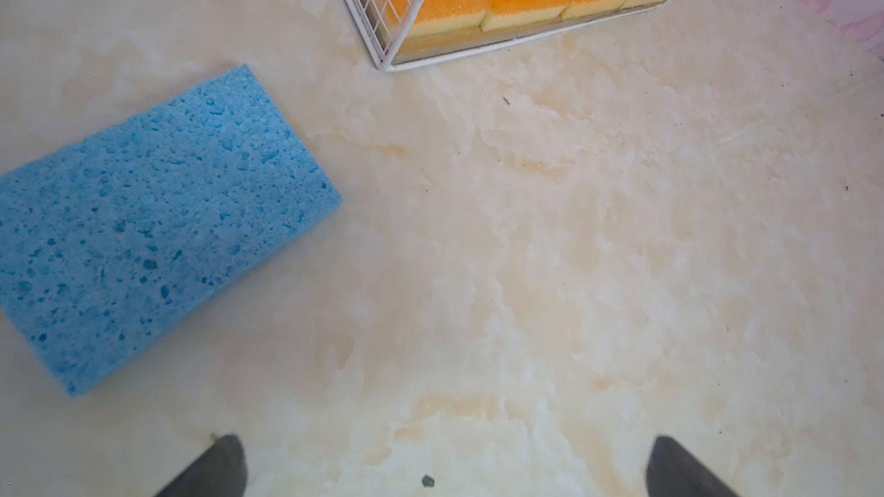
1. Should the operator aim the camera further right or left to push the blue sponge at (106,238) out of the frame sooner?
right
2. Once the photo is flipped left to right, which side of the frame holds the blue sponge, right or left?
right
